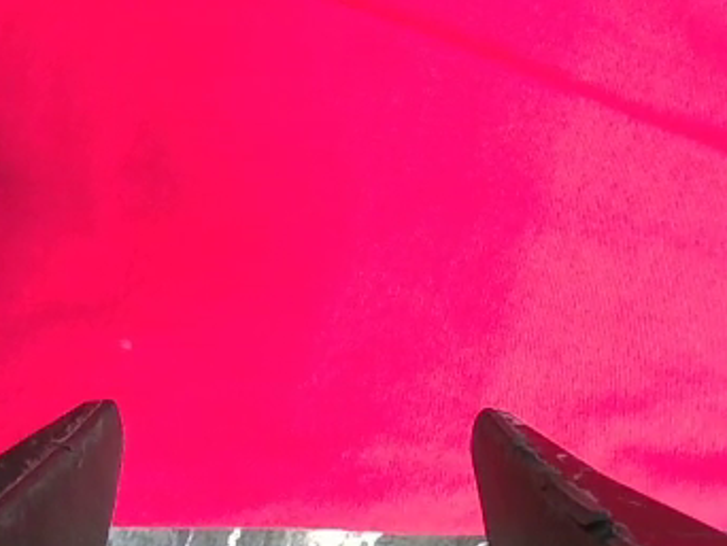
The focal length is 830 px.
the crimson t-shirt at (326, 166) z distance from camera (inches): 7.5
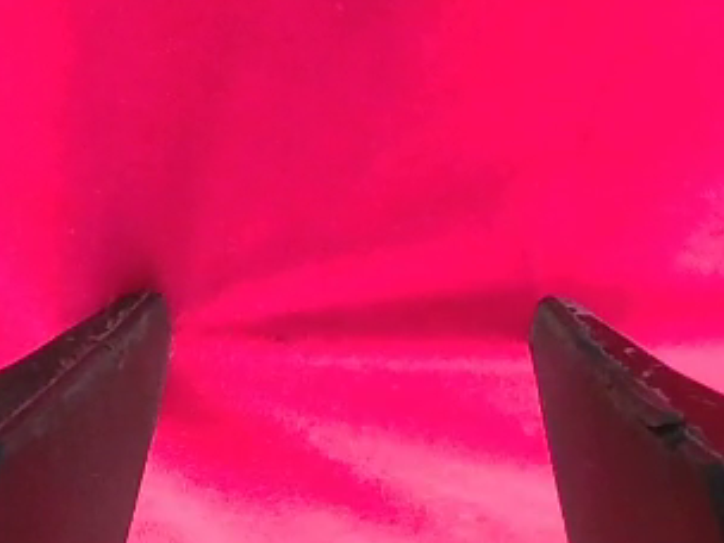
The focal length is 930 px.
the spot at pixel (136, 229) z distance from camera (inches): 5.6
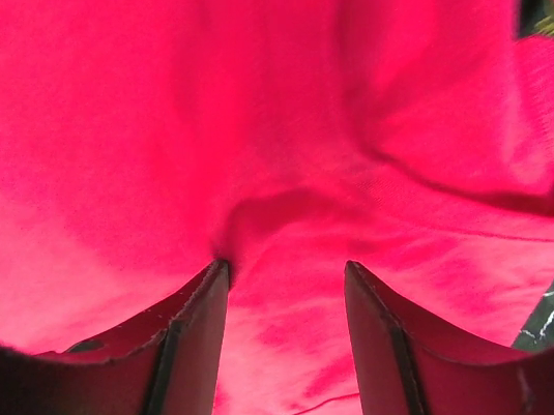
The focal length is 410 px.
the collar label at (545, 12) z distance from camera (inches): 4.4
